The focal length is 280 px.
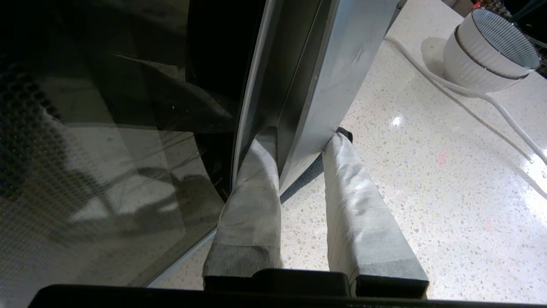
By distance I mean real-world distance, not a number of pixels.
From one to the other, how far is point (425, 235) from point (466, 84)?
9.02 inches

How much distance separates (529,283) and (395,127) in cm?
21.4

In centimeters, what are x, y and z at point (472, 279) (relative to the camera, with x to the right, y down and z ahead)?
(19.9, 12.5, 26.9)

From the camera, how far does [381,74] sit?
0.380m

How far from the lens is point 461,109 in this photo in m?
0.381

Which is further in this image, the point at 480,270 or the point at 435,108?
the point at 435,108

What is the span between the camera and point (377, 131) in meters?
0.330

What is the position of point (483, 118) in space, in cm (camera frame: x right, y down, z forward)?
(29.7, -5.2, 38.3)

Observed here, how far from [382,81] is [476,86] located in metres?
0.124

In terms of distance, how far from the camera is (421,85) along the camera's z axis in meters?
0.387

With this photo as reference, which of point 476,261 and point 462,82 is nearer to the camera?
point 476,261

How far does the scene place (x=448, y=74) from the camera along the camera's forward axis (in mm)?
386

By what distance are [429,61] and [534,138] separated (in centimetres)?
18.3

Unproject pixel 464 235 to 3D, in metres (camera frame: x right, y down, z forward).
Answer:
(0.206, 0.086, 0.291)

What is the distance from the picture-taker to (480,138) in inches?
14.34

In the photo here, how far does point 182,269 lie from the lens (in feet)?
0.702

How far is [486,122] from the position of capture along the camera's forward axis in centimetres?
38.0

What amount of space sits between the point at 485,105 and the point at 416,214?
9.36 inches

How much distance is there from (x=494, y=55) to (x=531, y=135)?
0.502ft

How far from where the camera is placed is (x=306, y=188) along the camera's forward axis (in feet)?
0.902
